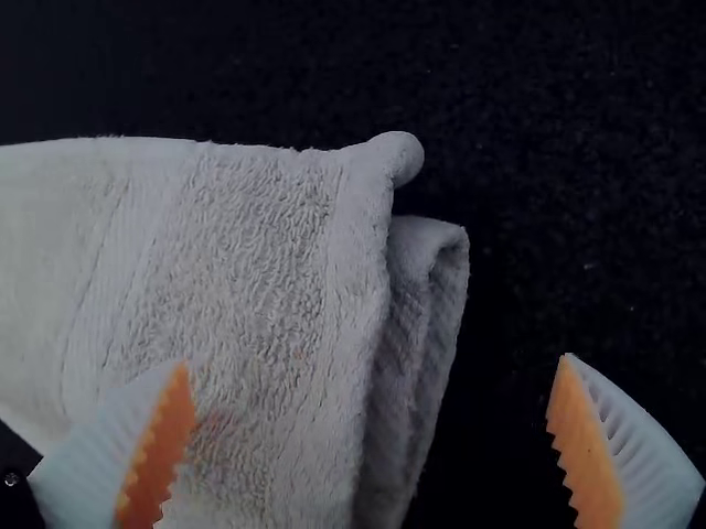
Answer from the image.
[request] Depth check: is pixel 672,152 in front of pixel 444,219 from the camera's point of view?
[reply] yes
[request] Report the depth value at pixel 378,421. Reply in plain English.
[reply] It's roughly 0.118 m from the lens.
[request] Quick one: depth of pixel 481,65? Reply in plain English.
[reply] It's about 0.139 m away.
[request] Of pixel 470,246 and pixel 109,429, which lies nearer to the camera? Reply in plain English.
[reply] Pixel 109,429.
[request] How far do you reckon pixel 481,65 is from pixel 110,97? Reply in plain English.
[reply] approx 0.139 m
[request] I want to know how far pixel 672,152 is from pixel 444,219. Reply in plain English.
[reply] About 0.056 m apart.
